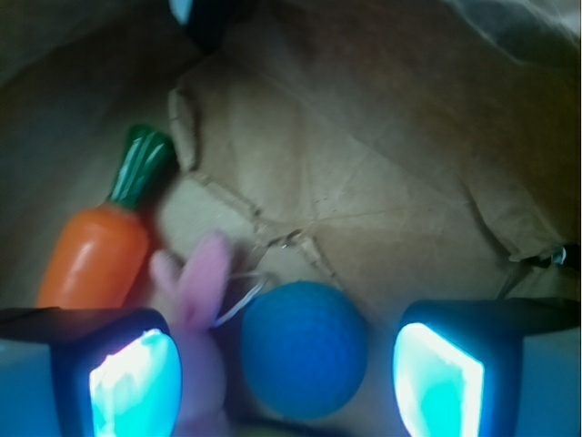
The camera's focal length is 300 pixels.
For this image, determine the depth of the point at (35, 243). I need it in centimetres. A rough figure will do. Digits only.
11
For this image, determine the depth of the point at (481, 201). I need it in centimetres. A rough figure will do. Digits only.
11
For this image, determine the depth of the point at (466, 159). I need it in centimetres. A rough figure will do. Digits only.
11
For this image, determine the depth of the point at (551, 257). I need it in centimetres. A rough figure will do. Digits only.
9
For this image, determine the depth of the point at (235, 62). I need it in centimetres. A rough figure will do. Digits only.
12
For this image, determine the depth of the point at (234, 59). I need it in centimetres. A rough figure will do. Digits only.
12
